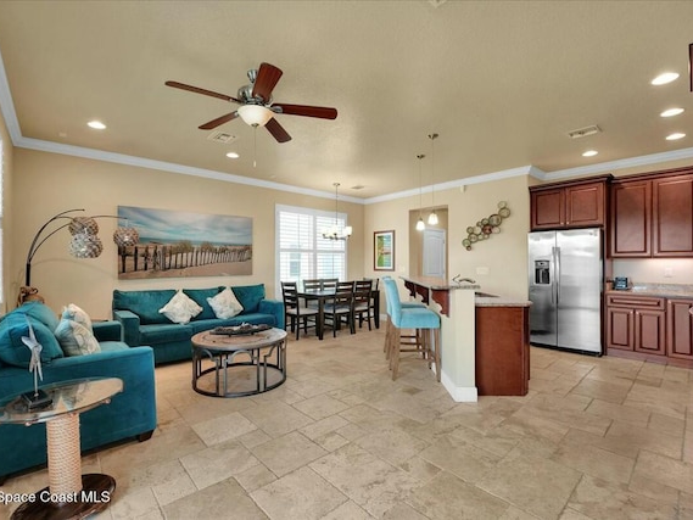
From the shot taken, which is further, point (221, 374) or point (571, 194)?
point (571, 194)

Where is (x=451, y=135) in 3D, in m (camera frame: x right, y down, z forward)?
(1.22, -1.45, 4.06)

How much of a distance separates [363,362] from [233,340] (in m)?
1.81

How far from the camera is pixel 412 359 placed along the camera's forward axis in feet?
14.9

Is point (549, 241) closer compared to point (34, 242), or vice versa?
point (34, 242)

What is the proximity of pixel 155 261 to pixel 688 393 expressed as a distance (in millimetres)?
6443

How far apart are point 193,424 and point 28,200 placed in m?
3.52

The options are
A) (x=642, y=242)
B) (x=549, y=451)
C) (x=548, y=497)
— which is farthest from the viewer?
(x=642, y=242)

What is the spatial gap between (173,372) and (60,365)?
1984 mm

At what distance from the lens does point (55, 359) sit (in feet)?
7.25

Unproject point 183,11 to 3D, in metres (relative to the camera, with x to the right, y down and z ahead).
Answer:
(-0.99, -1.50, 2.03)

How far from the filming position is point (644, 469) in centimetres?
225

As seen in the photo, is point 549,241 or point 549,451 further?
point 549,241

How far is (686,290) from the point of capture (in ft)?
15.2

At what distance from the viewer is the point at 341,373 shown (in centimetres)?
400

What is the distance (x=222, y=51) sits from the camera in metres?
2.42

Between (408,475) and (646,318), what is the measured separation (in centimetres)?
434

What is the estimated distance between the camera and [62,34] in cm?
221

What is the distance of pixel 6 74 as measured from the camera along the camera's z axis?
8.59 ft

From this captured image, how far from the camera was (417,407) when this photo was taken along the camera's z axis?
10.2 feet

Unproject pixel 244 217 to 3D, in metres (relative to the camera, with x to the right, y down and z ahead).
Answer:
(-1.79, -0.74, 5.90)

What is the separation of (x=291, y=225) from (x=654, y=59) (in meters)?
5.31

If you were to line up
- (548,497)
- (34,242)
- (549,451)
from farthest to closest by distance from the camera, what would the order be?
1. (34,242)
2. (549,451)
3. (548,497)
